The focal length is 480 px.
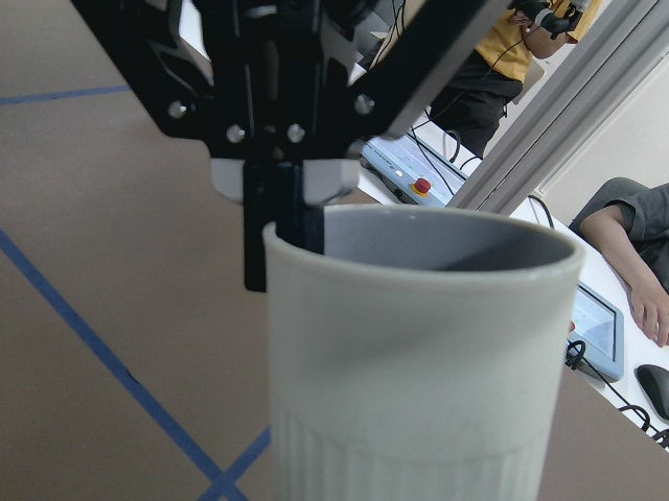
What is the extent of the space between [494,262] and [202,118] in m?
0.102

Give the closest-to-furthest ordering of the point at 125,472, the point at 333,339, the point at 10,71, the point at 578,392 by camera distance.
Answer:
the point at 333,339, the point at 125,472, the point at 10,71, the point at 578,392

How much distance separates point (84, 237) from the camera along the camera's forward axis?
39.7cm

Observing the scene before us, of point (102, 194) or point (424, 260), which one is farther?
point (102, 194)

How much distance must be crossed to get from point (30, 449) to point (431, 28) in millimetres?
308

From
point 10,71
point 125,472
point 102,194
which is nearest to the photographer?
point 125,472

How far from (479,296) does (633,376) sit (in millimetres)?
922

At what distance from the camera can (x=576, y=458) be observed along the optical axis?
48.2cm

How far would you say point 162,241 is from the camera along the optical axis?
1.418ft

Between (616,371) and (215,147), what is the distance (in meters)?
0.820

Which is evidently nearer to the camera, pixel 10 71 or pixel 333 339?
pixel 333 339

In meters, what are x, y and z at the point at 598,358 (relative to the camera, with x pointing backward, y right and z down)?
(-0.771, 0.420, 0.176)

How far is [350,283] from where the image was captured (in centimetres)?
10.2

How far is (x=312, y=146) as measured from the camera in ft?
0.426

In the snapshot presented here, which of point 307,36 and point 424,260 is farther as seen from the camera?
point 424,260

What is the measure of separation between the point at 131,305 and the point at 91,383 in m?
0.071

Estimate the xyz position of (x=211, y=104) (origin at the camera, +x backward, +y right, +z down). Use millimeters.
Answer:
(-136, -35, -41)

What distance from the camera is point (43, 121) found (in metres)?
0.469

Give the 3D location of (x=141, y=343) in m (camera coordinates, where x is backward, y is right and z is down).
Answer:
(-0.355, -0.143, 0.070)

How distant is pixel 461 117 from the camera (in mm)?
1446

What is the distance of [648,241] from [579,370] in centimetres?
61.4

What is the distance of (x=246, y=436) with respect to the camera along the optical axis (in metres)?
0.343

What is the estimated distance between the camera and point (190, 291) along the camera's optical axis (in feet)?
1.340
